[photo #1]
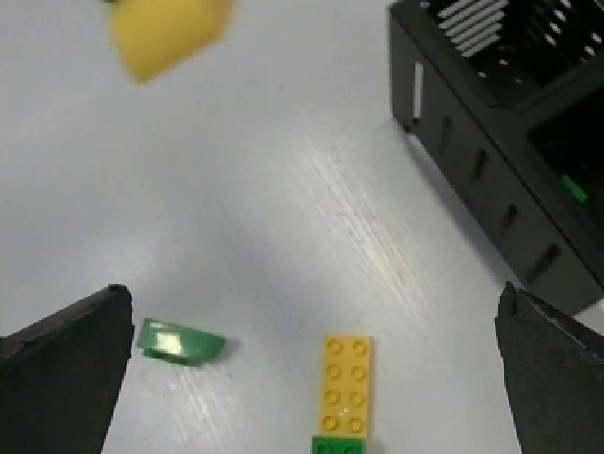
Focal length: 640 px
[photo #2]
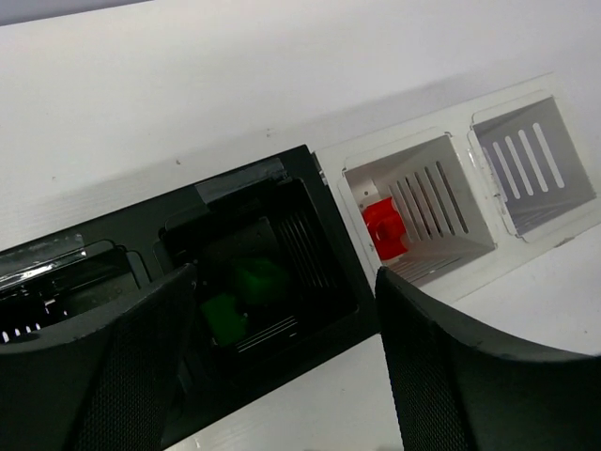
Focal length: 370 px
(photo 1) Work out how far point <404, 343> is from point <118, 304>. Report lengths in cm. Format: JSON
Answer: {"estimate_cm": 30.4}
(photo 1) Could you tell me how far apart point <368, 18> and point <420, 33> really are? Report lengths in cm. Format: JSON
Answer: {"estimate_cm": 16.7}
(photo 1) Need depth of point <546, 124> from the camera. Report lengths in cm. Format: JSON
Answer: {"estimate_cm": 31.7}
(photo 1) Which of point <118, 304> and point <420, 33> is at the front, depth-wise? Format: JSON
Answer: {"estimate": "point <118, 304>"}
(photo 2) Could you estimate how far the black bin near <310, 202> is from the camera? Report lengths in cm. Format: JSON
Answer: {"estimate_cm": 19.3}
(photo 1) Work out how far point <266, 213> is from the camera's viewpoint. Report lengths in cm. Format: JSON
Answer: {"estimate_cm": 46.2}
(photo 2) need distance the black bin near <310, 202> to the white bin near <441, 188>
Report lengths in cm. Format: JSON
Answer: {"estimate_cm": 10.2}
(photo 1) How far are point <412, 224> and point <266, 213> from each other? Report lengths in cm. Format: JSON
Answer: {"estimate_cm": 10.4}
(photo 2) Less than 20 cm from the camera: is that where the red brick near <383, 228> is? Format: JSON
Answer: {"estimate": false}
